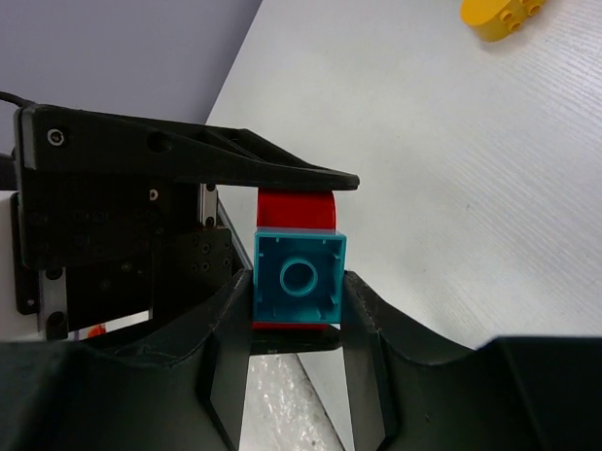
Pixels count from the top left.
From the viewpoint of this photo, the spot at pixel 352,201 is 42.3 centimeters away.
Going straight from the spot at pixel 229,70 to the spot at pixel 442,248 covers 55.7 centimeters.
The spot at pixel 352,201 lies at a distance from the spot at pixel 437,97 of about 13.4 centimeters.
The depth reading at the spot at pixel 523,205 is 29.2 centimeters.
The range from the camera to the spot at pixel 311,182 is 15.2 centimeters.
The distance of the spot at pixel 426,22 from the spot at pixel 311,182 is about 31.5 centimeters.
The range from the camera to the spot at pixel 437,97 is 35.9 centimeters.
